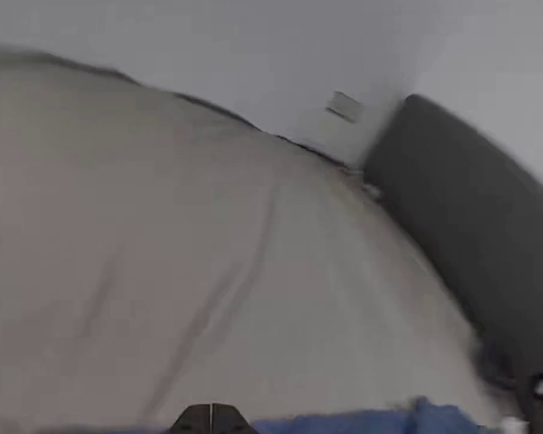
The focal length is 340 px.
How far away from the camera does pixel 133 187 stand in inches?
22.93

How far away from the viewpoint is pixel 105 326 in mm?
331

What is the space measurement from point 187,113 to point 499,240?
110.8cm

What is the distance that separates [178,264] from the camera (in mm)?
483

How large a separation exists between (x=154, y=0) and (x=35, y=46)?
47.0 cm

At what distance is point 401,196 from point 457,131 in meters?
0.365

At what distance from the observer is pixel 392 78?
57.22 inches

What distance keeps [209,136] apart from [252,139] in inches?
9.18

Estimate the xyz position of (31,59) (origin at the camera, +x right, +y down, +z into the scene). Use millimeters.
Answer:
(-793, -589, 900)

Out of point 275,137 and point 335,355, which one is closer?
point 335,355

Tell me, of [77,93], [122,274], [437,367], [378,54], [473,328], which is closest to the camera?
[122,274]

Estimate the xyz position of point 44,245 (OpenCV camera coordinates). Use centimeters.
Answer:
(-29.1, 3.0, 36.9)

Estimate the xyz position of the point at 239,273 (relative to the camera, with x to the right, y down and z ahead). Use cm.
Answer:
(-5.2, 9.2, 54.6)

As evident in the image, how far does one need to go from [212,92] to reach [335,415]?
1.216 meters

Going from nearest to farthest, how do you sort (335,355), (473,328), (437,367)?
1. (335,355)
2. (437,367)
3. (473,328)

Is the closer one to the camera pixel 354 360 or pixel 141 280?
pixel 141 280

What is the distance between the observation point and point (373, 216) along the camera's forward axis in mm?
1244

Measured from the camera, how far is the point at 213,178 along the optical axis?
78.0 centimetres

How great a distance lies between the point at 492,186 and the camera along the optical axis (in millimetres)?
1024

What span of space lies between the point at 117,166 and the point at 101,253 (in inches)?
10.21

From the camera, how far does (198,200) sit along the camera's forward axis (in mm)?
662

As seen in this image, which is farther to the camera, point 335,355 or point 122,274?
point 335,355

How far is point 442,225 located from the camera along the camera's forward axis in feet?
3.851
